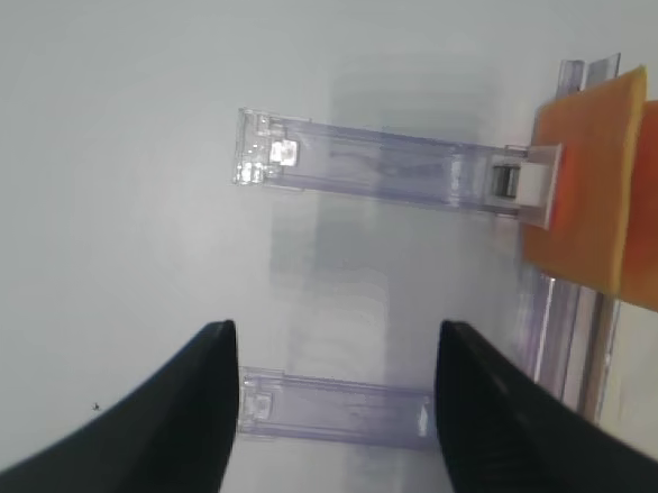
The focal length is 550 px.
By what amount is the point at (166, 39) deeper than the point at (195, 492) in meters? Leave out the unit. 0.19
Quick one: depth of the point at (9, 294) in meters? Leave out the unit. 0.30
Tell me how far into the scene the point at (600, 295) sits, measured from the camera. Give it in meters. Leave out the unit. 0.30
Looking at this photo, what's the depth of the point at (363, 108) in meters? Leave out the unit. 0.29
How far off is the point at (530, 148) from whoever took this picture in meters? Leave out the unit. 0.28
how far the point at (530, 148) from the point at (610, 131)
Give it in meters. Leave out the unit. 0.08
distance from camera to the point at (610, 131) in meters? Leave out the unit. 0.21
